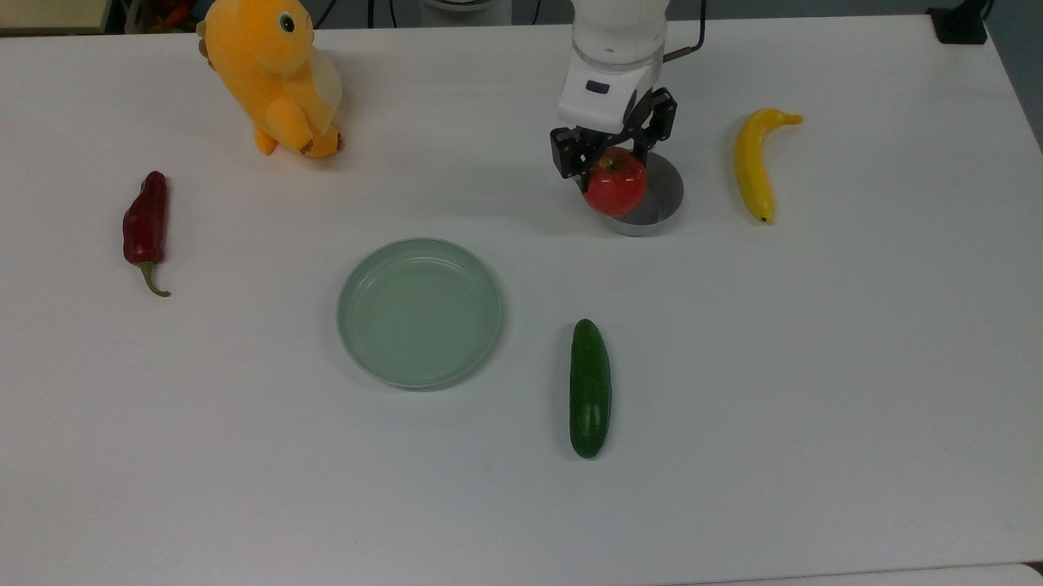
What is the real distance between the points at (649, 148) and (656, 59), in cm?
17.4
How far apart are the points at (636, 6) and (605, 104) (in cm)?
9.1
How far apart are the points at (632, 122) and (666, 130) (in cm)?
9.6
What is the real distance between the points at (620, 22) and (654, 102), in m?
0.182
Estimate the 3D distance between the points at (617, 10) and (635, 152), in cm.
27.8
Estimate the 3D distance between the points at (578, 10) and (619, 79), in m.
0.071
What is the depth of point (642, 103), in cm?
73.1
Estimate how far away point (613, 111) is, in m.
0.662
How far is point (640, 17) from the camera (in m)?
0.619
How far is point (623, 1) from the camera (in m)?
0.602
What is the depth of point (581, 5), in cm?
62.8
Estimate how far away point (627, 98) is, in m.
0.664
